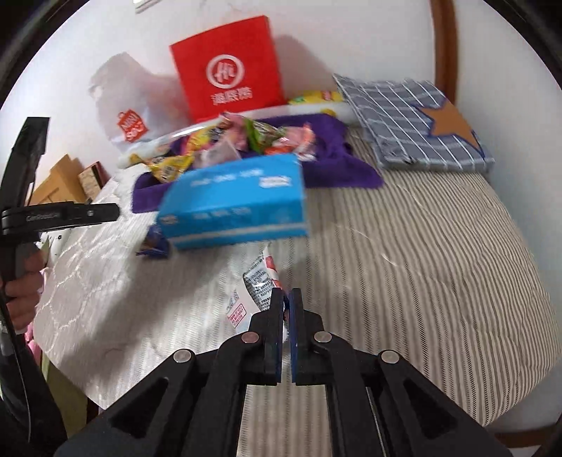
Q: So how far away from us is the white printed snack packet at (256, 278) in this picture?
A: 15.1 cm
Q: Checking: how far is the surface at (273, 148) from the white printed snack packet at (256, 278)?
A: 25.4 cm
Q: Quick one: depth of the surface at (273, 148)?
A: 33.4 cm
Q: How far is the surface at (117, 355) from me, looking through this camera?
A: 15.5 cm
